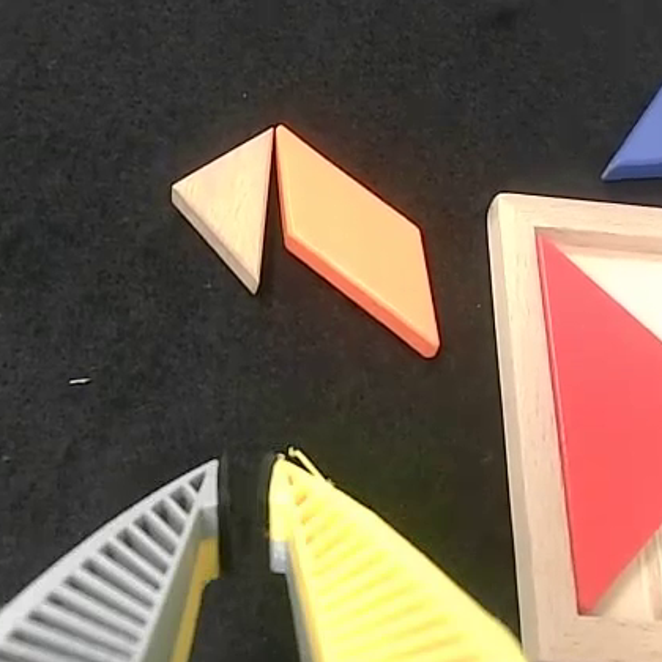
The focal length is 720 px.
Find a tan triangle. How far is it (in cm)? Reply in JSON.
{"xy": [229, 204], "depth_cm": 18.9}
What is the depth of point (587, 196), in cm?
20.6
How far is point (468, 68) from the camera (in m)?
0.22
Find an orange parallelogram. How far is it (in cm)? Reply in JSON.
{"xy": [358, 237], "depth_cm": 18.5}
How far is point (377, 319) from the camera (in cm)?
18.4
